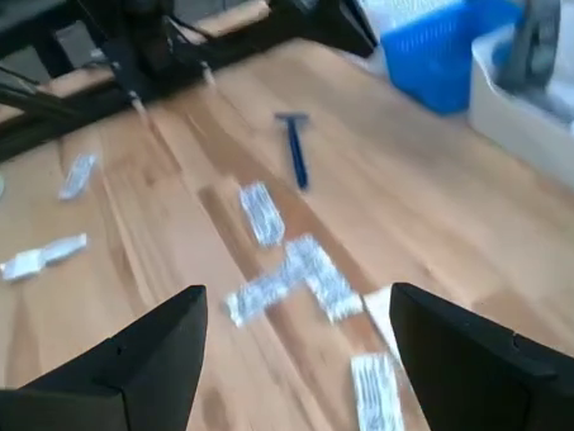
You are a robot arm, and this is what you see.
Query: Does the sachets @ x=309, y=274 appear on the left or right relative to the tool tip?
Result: Confirmed: right.
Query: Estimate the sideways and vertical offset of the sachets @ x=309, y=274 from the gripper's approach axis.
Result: Move 2.5 cm right and 10.2 cm down.
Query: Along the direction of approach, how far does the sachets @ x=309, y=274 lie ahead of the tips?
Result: Roughly 21.3 cm ahead of the tips.
